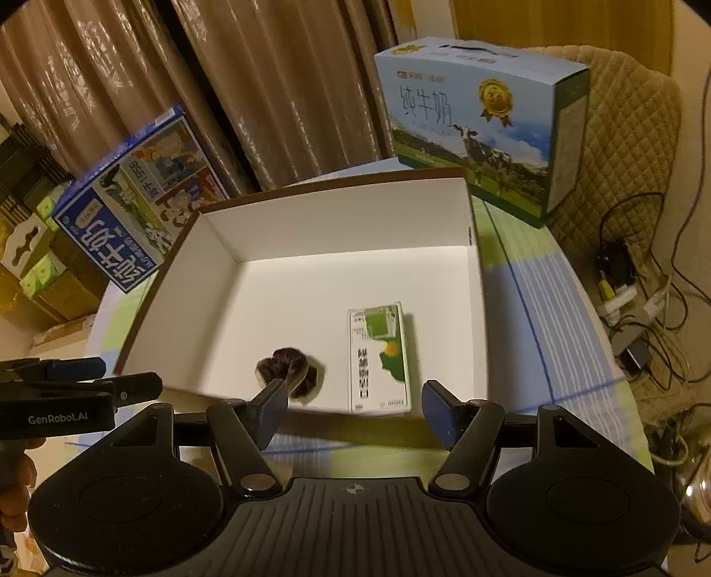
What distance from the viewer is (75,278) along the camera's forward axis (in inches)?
34.77

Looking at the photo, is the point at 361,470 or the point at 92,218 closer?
the point at 361,470

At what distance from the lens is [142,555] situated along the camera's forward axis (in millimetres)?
32

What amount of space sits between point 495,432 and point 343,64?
1372 millimetres

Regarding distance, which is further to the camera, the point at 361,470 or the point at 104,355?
the point at 104,355

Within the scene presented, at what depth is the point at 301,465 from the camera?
29.9 cm

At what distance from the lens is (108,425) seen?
138mm

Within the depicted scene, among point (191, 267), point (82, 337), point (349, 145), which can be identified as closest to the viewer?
point (191, 267)

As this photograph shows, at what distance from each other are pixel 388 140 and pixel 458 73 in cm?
107.4

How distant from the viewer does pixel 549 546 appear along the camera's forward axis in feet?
0.12

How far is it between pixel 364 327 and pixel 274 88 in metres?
1.26

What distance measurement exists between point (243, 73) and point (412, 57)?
3.652 ft

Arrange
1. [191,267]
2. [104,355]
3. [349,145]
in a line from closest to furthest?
[191,267]
[104,355]
[349,145]

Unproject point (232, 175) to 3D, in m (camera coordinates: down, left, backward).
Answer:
(-0.626, 0.578, -1.401)

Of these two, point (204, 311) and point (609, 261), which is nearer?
point (204, 311)

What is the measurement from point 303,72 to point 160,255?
1.05 meters

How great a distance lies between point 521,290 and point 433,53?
1.050ft

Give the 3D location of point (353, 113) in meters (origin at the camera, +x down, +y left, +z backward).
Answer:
(-0.819, 0.007, -1.232)

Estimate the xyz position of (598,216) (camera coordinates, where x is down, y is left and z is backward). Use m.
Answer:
(-0.195, -0.520, -0.551)

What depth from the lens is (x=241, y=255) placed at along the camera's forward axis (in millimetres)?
473

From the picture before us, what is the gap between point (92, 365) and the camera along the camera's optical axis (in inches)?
8.35

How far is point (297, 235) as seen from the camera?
0.42 m

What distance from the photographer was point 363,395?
29.1cm
